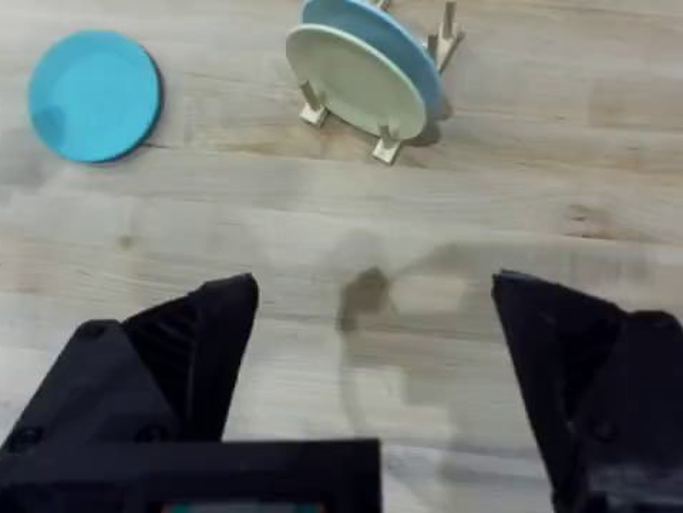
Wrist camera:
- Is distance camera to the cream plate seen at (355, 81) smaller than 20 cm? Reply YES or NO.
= NO
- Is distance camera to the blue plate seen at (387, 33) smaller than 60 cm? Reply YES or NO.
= YES
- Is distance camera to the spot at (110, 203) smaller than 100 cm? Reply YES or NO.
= YES
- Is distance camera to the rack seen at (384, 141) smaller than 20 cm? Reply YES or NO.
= NO
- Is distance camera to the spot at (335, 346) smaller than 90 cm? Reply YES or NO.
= YES
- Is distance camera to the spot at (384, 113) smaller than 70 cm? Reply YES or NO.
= YES
